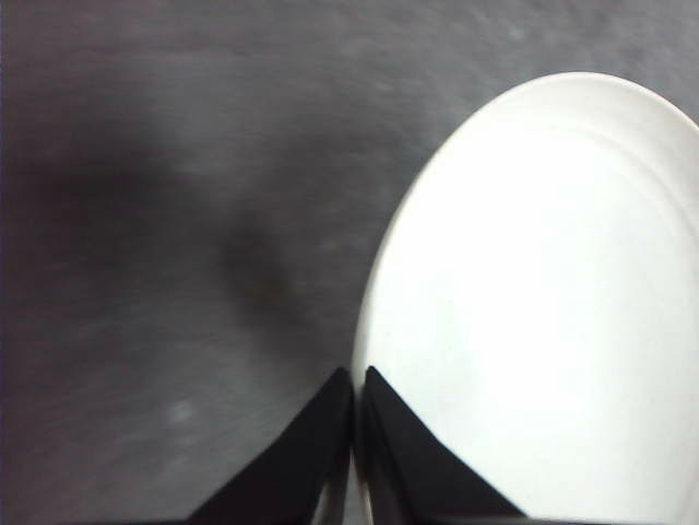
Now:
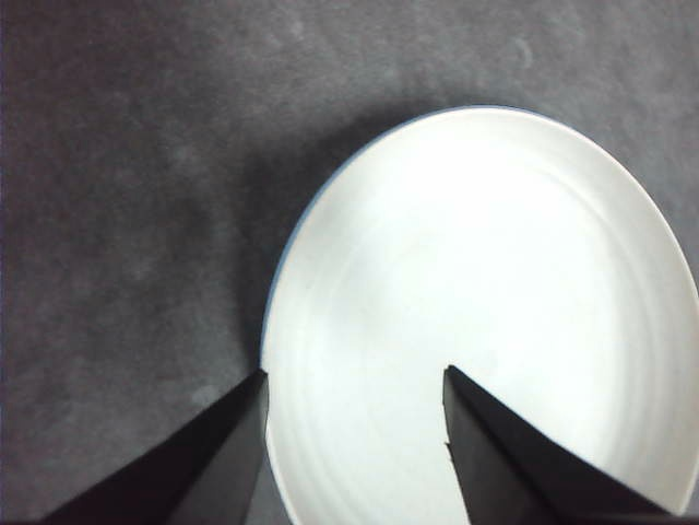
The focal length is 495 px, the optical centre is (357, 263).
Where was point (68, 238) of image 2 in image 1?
[330, 220]
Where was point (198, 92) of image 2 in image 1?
[394, 164]
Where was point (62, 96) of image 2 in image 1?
[335, 153]
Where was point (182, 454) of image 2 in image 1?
on the gripper
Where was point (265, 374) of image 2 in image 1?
on the gripper
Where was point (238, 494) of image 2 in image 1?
on the gripper
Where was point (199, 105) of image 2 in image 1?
[394, 170]
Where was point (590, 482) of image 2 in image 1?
on the gripper
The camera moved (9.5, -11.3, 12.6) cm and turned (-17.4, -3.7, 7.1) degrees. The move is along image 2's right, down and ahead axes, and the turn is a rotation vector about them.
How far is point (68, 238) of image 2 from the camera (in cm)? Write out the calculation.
Same point in image 1: (330, 220)
Lens distortion: small
With the camera's turn undone = (330, 220) rotated by (17.4, 3.7, -7.1) degrees = (346, 62)
Shift in x = 346 - 68 = 278 px
Pixels from centre = 346 - 357 = -11 px
Depth = (focal length * move right - pixels from centre * move ahead) / shift = (495 * 9.5 - (-11) * 12.6) / 278 = (4702.5 - (-138.6)) / 278 = 4841.1 / 278 = 17.4 cm
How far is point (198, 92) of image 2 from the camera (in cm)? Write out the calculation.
Same point in image 1: (394, 164)
Lens distortion: small
With the camera's turn undone = (394, 164) rotated by (17.4, 3.7, -7.1) degrees = (409, -16)
Shift in x = 409 - 198 = 211 px
Pixels from centre = 409 - 357 = 52 px
Depth = (focal length * move right - pixels from centre * move ahead) / shift = (495 * 9.5 - 52 * 12.6) / 211 = (4702.5 - 655.2) / 211 = 4047.3 / 211 = 19.2 cm
